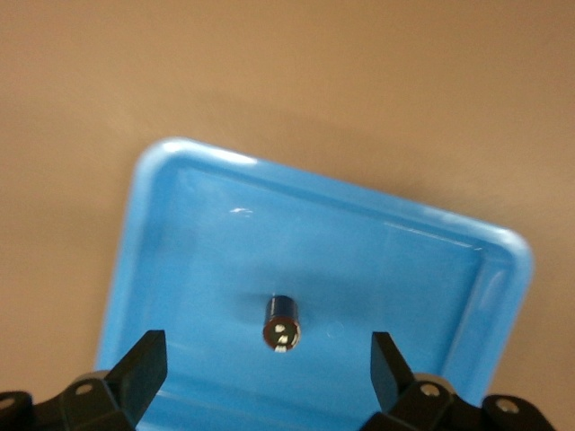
**What gripper opening do I need for the capacitor in m?**
0.026 m

**Please tell me the depth of the blue tray as seen from the camera. (in m)**
0.301 m

